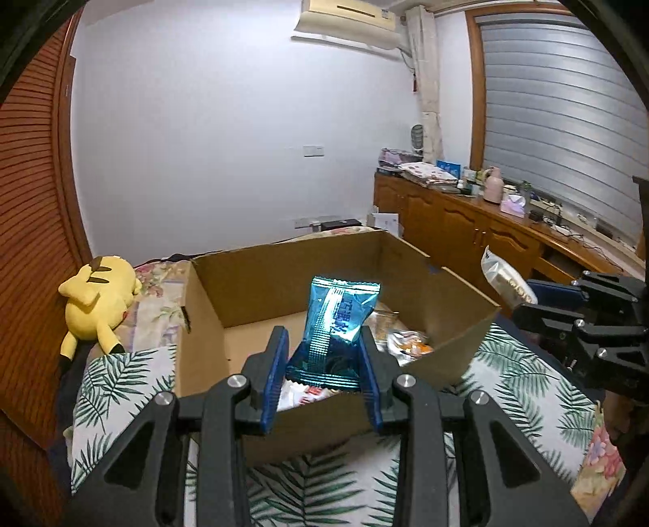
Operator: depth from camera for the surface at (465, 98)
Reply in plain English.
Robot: From the lens, the surface at (465, 98) is about 135.5 cm away.
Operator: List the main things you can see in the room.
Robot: Cardboard box, packets, bed, yellow plush toy, wooden cabinets, window blind, air conditioner
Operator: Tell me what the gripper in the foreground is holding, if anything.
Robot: A shiny blue packet
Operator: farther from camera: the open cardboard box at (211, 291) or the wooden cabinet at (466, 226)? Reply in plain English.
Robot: In this photo, of the open cardboard box at (211, 291) and the wooden cabinet at (466, 226), the more distant one is the wooden cabinet.
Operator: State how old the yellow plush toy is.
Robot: Can't tell its age from a photo
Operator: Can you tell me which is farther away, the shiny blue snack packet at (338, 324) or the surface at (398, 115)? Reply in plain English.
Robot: Of the shiny blue snack packet at (338, 324) and the surface at (398, 115), the one with the larger depth is the surface at (398, 115).
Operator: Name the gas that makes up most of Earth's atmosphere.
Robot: Nitrogen
